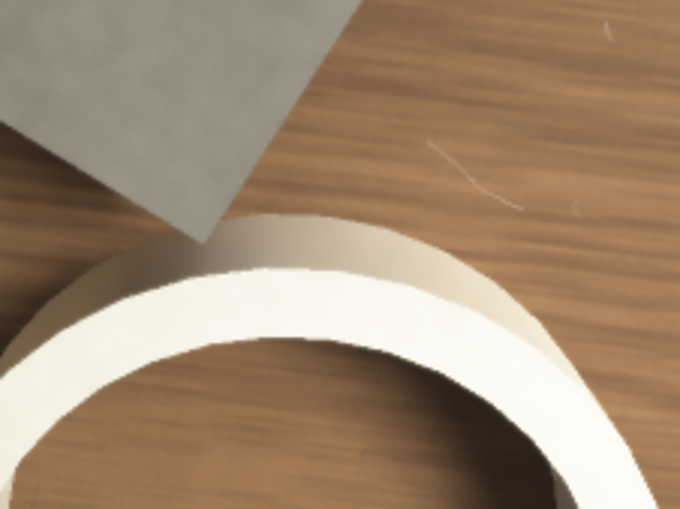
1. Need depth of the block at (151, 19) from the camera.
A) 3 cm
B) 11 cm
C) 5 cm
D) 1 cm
B) 11 cm
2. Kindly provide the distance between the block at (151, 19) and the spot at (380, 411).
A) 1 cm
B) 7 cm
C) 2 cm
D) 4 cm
B) 7 cm
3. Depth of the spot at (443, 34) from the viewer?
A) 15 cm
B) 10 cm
A) 15 cm
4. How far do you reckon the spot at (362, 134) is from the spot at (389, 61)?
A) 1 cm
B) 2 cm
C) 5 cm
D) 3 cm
A) 1 cm
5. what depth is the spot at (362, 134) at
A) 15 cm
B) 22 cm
A) 15 cm
